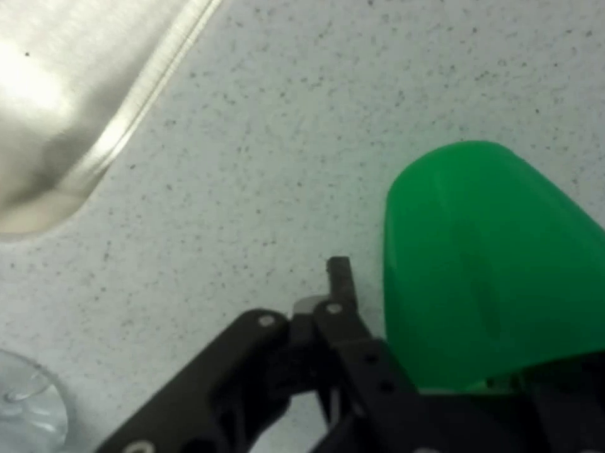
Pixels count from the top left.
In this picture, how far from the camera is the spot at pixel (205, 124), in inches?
roughly 6.6 in
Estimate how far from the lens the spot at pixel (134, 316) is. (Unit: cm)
roughly 19.5 cm
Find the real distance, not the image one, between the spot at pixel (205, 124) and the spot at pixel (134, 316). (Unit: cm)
roughly 8.8 cm
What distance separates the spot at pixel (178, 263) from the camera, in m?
roughly 0.187 m
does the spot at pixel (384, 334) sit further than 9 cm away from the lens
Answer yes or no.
yes
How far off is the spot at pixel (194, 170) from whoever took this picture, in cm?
roughly 17.3 cm
